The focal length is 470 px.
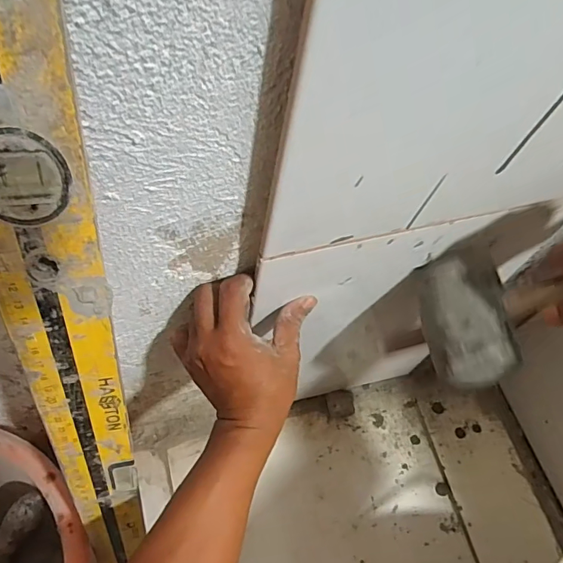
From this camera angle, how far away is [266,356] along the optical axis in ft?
1.097

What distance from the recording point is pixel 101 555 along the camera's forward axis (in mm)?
355

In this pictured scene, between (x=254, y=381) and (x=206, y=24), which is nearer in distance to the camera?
(x=206, y=24)

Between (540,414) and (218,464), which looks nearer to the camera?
(218,464)

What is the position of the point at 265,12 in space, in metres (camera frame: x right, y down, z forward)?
(-0.008, -0.098, 0.203)

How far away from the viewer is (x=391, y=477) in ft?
2.000

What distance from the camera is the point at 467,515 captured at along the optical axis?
0.600 metres

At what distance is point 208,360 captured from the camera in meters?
0.332

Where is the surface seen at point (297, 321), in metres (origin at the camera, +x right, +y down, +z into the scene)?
(0.011, 0.034, 0.374)

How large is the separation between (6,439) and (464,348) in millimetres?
398

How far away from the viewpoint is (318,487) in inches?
22.98

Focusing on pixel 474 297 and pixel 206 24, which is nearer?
pixel 206 24

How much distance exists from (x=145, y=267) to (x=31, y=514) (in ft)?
0.968

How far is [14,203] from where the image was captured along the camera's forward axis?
178 mm

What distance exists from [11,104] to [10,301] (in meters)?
0.084

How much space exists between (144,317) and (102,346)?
0.466 ft

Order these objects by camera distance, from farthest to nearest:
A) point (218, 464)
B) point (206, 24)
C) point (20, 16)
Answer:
1. point (218, 464)
2. point (206, 24)
3. point (20, 16)

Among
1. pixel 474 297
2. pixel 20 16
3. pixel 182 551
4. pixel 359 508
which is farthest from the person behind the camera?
pixel 359 508

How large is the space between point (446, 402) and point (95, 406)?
1.802 ft

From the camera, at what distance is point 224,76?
0.719 ft

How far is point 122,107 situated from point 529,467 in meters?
0.670

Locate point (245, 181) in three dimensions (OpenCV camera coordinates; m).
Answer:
(-0.022, -0.052, 0.278)

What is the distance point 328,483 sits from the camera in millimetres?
589
